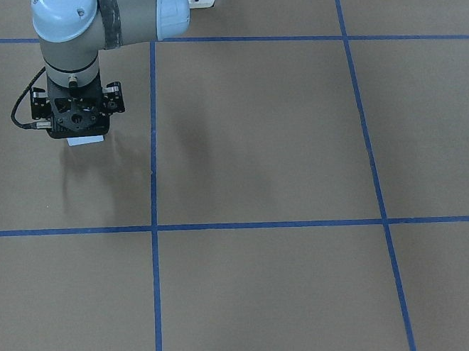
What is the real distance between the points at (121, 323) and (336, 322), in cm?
34.2
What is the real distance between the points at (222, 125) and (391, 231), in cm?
35.4
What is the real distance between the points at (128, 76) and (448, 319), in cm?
70.7
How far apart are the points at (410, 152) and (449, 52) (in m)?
0.264
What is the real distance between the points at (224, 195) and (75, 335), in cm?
33.6
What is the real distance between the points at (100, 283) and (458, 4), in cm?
95.8
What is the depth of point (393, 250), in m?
0.839
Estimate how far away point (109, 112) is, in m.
0.828
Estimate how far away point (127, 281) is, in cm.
79.8
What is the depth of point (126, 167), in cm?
88.0
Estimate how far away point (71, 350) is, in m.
0.750
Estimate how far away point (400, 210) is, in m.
0.874
